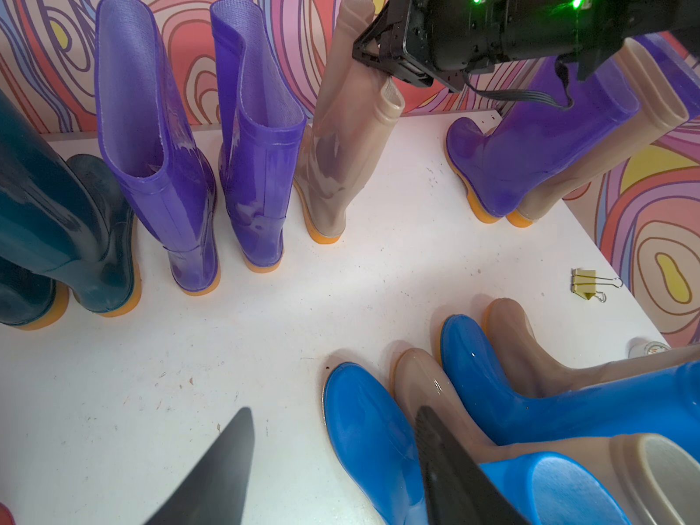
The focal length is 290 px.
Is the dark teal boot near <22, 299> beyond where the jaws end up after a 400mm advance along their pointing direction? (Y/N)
N

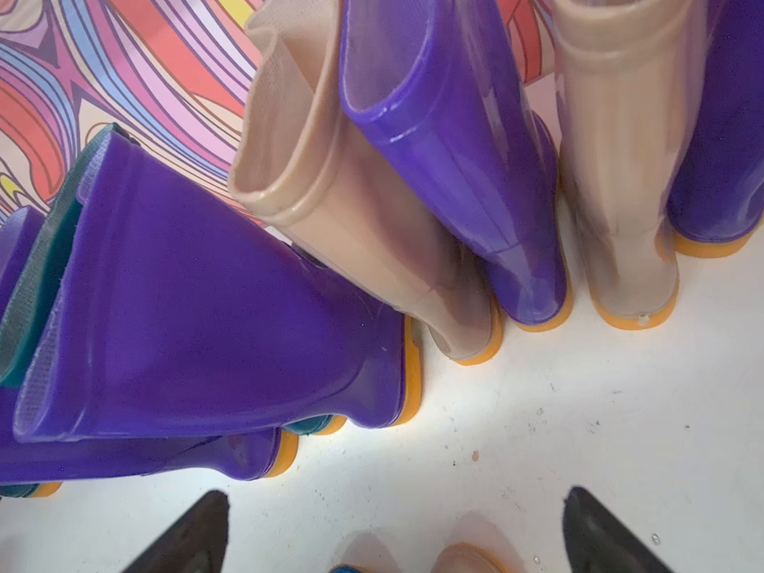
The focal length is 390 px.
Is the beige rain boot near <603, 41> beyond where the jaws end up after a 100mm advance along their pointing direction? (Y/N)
N

